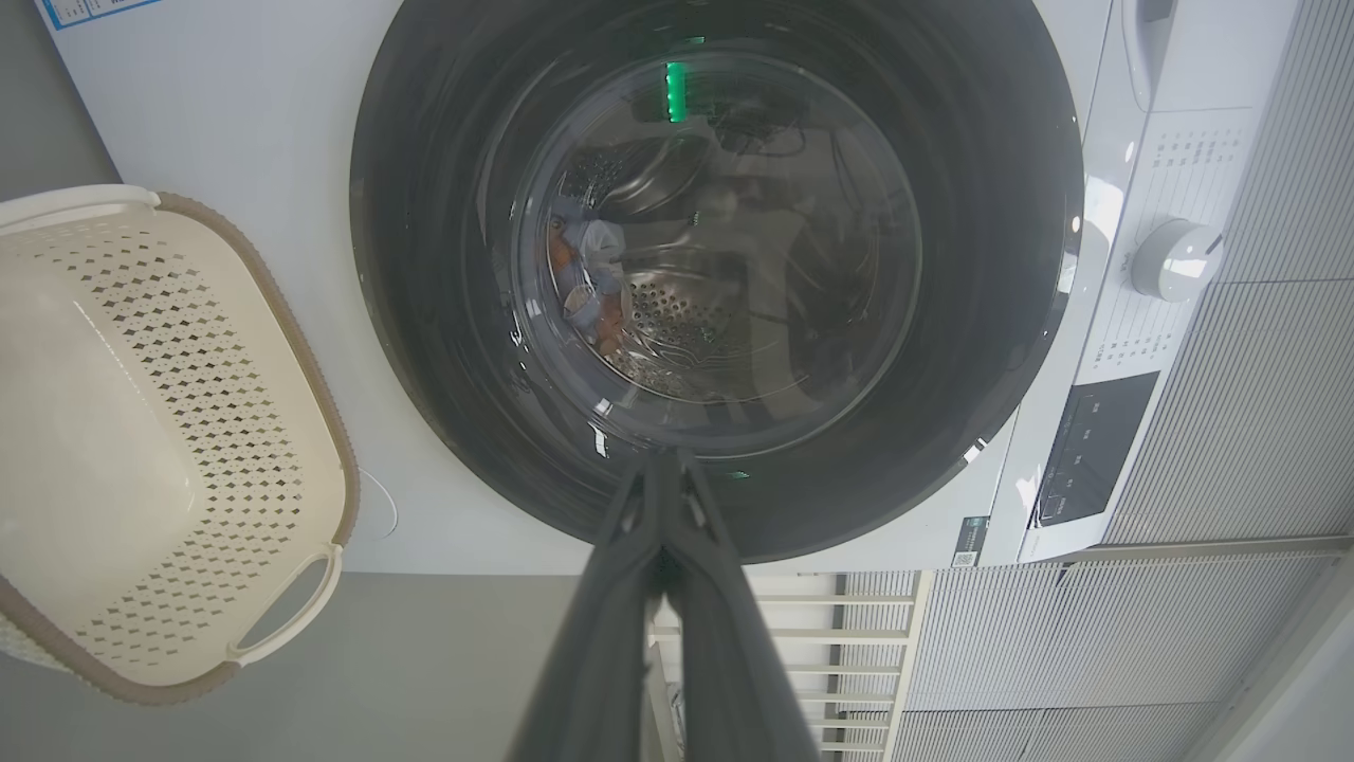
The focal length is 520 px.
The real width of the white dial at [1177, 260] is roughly five centimetres.
